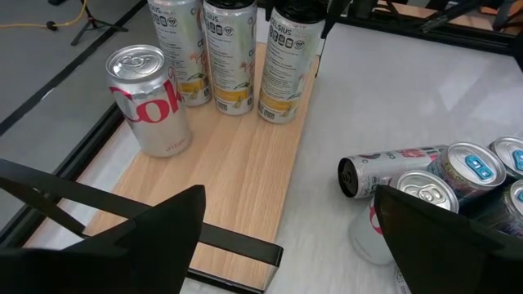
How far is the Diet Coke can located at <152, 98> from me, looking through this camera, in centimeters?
25.6 centimeters.
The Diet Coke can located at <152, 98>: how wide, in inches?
2.4 inches.
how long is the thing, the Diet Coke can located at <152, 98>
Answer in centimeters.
13.0 centimeters.
